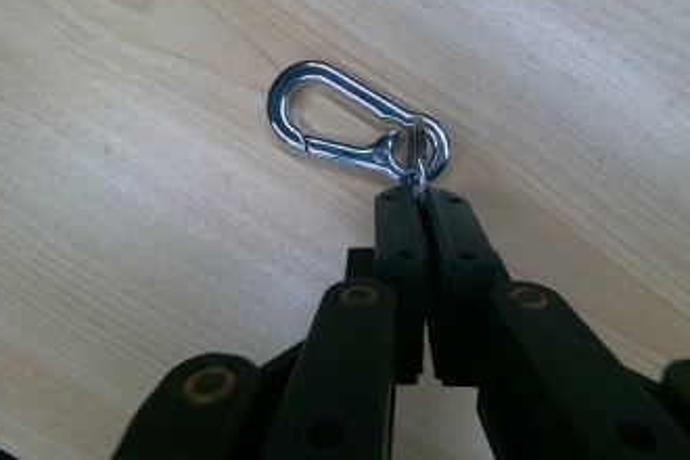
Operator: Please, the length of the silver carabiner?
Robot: 1.9 in.
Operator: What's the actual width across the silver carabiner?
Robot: 0.8 in.
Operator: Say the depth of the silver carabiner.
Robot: 4.7 in.
